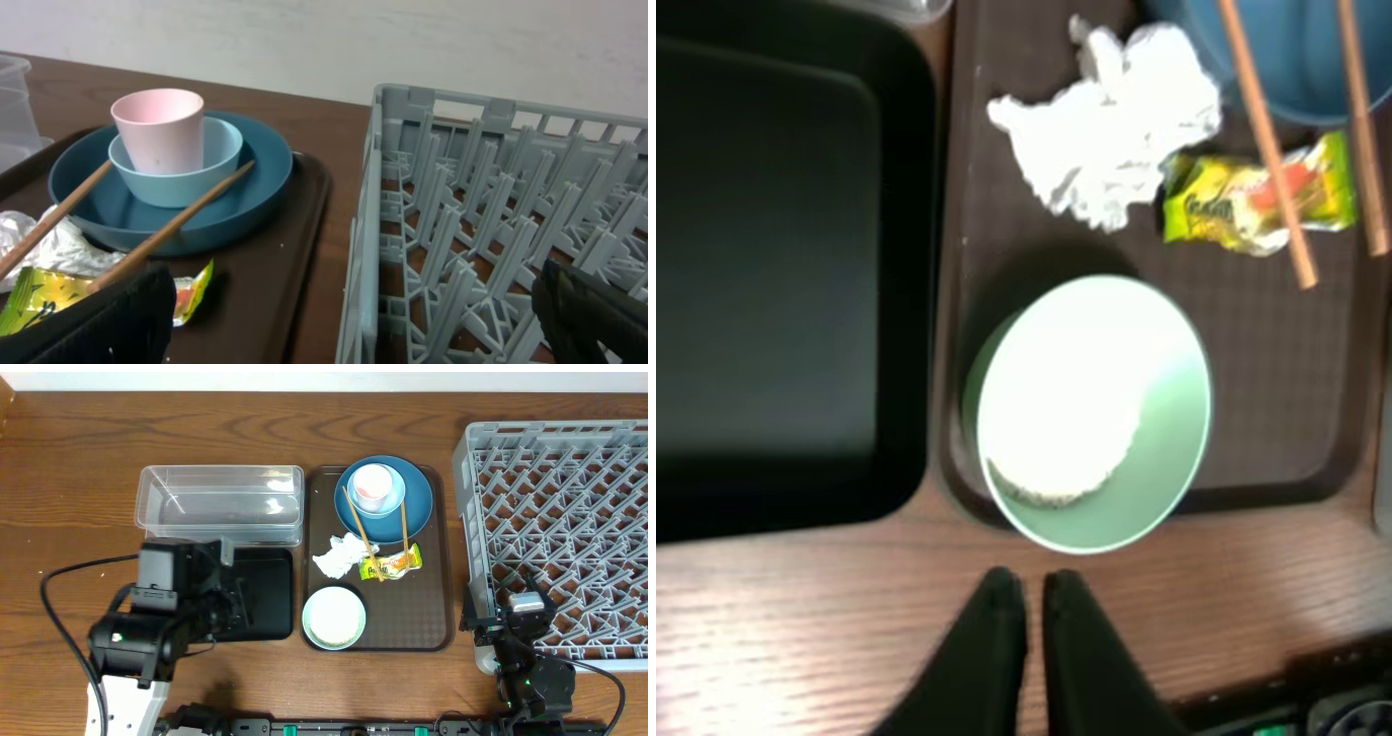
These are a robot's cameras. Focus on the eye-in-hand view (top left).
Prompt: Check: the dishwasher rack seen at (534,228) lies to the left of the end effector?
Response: no

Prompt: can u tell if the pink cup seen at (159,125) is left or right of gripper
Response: left

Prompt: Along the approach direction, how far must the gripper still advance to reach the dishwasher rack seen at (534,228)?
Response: ~13.2 centimeters

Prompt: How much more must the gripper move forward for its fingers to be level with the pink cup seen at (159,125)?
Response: ~20.9 centimeters

